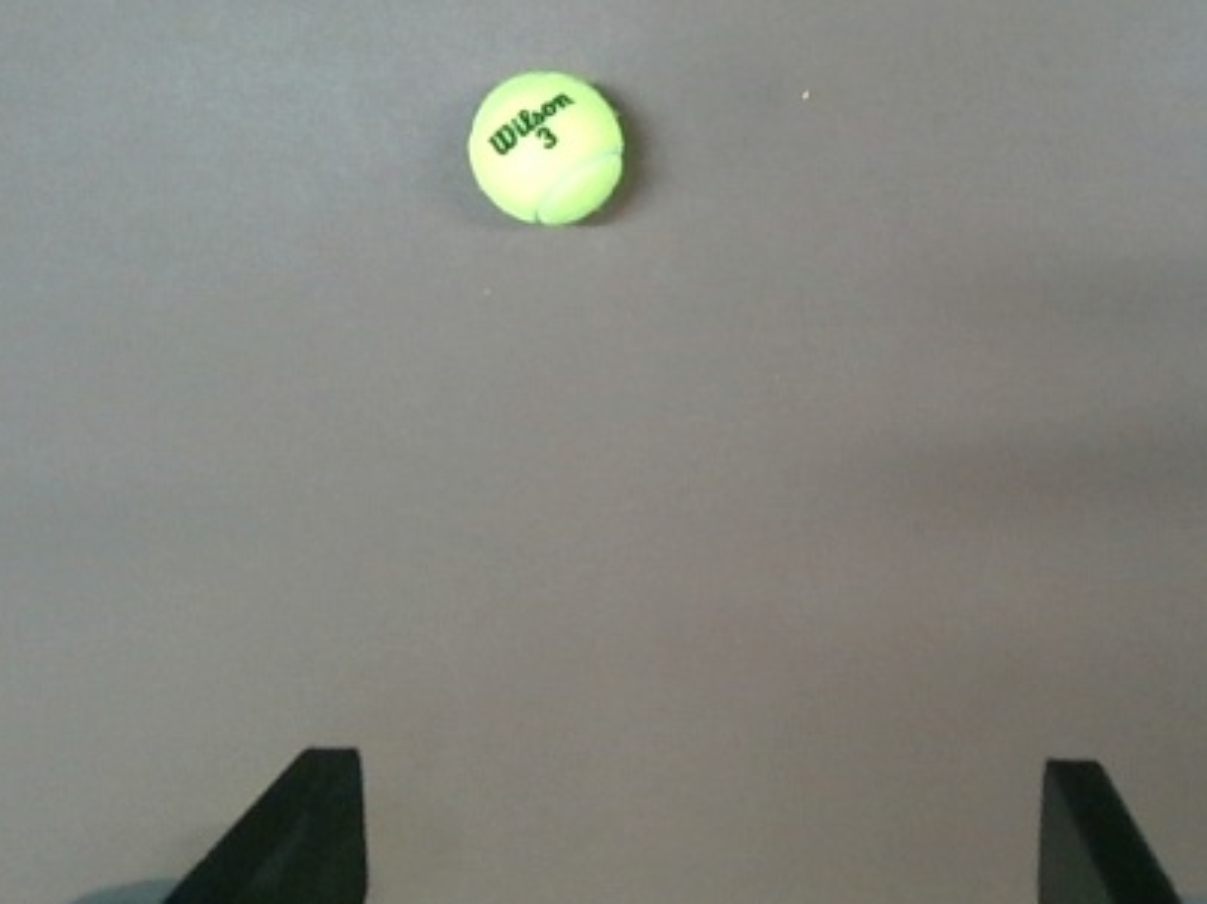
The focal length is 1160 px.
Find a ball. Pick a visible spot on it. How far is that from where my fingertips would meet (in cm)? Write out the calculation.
Where the fingertips would meet: pixel (704, 823), depth ≈ 16.4 cm
Ball: pixel (545, 135), depth ≈ 49.5 cm
Ahead = object depth − fingertip depth = 49.5 − 16.4 = 33.1 cm
Right of the fingertips ≈ -8.9 cm
Down from the fingertips ≈ -17.1 cm
Distance = √(ahead² + right² + down²) = √(33.1² + (-8.9)² + (-17.1)²) = 38.3 cm
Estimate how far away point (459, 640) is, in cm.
60.4
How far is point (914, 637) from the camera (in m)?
0.60
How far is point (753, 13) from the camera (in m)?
0.55
